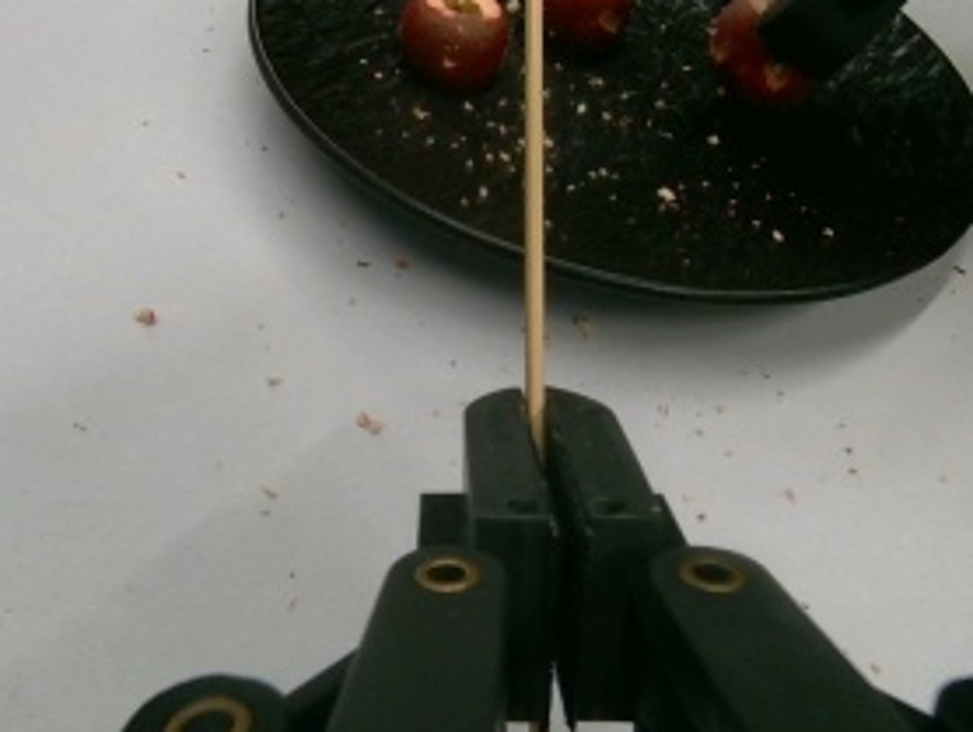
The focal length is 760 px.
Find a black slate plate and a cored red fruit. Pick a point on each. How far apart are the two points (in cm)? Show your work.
Black slate plate: pixel (722, 201), depth ≈ 19.5 cm
Cored red fruit: pixel (460, 36), depth ≈ 20.0 cm
Gap in the image plane ≈ 8.1 cm
Depth gap = 20.0 - 19.5 = 0.5 cm
Straight-line distance = sqrt(gap in the image plane^2 + depth gap^2) = sqrt(8.1^2 + 0.5^2) = 8.1 cm
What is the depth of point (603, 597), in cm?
7.6
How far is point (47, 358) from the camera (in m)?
0.15
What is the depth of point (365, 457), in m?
0.15
